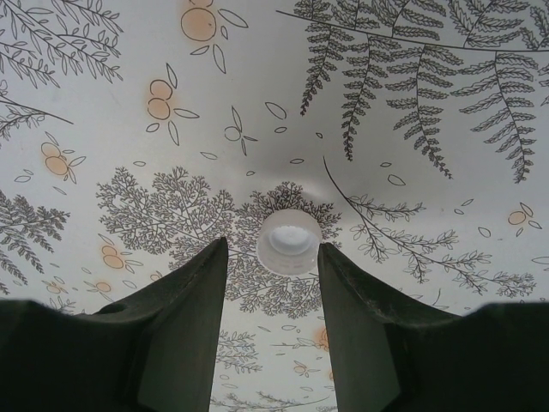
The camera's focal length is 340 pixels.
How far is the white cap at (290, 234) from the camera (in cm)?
16.7
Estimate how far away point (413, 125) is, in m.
0.13
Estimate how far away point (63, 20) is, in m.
0.12
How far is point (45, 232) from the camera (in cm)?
18.0
